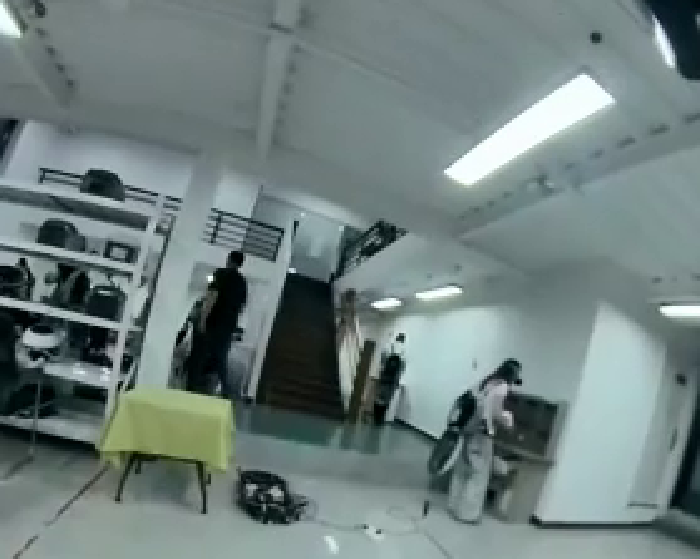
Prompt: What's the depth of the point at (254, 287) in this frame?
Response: That's 27.9 feet.

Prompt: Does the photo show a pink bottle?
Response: Nope.

